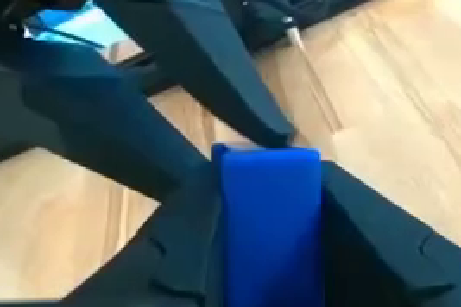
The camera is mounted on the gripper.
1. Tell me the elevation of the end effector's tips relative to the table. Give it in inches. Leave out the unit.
7.5
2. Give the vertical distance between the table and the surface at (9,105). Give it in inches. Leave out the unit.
8.7
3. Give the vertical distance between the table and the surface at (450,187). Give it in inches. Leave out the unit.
0.0
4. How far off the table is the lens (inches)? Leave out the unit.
10.4
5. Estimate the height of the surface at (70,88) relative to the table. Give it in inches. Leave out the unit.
8.5
